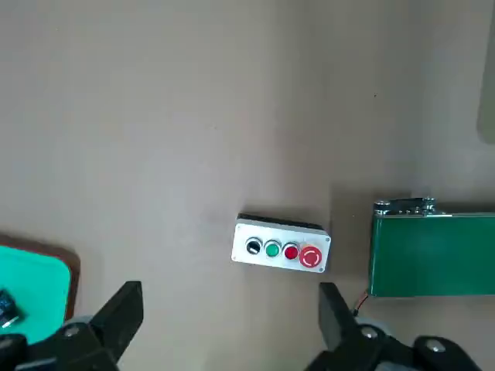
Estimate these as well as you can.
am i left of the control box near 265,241 Yes.
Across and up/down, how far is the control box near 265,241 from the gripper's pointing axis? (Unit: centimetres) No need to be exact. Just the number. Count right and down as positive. [3, 9]
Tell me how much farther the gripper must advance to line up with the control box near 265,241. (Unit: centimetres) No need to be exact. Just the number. 37
